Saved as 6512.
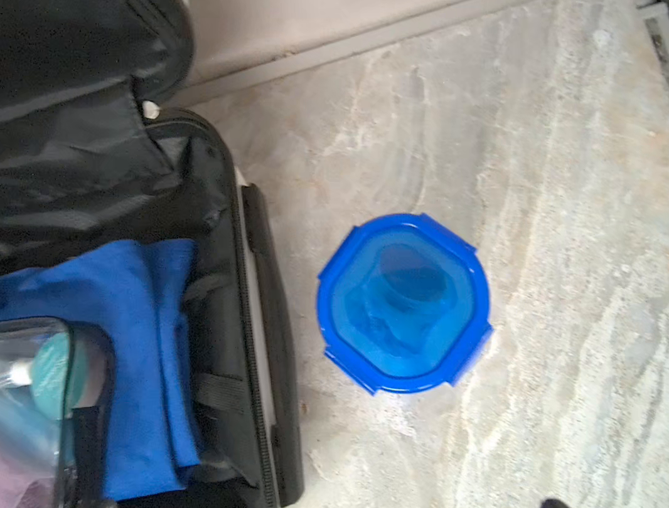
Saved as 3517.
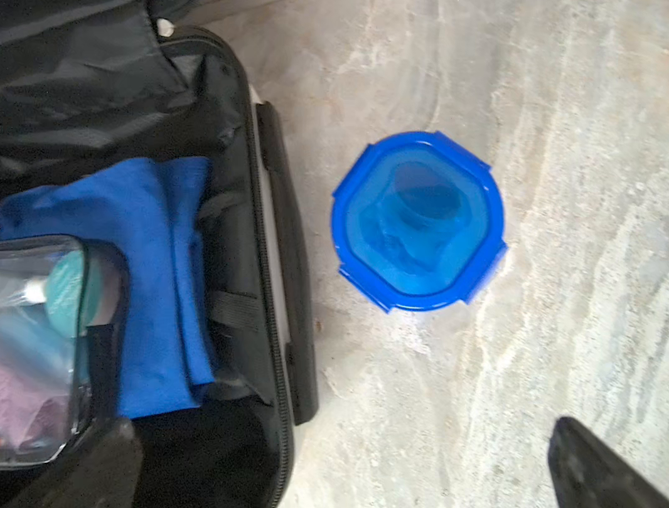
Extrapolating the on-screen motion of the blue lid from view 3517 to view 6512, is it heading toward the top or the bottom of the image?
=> the bottom
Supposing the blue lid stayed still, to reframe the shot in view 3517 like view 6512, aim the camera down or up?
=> up
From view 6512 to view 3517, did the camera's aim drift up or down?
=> down
